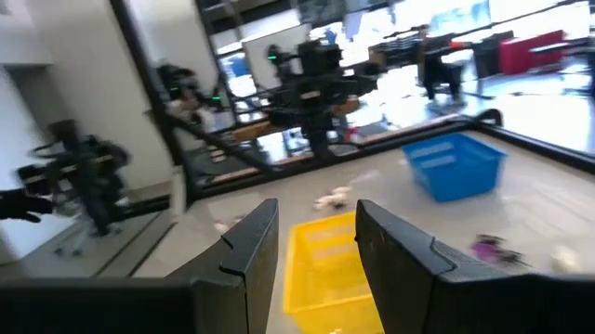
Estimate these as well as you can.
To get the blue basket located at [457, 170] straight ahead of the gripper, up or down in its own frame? Down.
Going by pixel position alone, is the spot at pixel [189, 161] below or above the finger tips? Above.
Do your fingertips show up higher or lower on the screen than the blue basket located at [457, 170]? Lower.
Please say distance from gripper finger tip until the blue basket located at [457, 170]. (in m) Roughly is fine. 0.39 metres.
